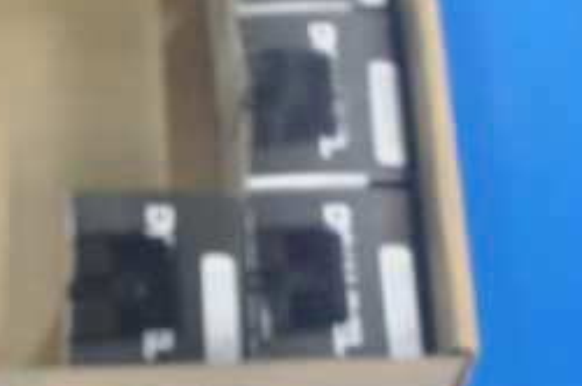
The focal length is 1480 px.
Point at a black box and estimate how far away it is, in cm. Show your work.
Pixel: (331, 259)
Endpoints: (248, 277), (417, 272)
Size in pixels = sqrt((417 - 248)^2 + (277 - 272)^2) = 169 px
Actual size ≈ 4.6 cm
Distance = focal length * actual size / size in pixels = 1480 * 4.6 / 169 = 40.3 cm
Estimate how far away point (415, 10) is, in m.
0.429
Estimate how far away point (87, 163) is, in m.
0.481
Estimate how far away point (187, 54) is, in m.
0.503
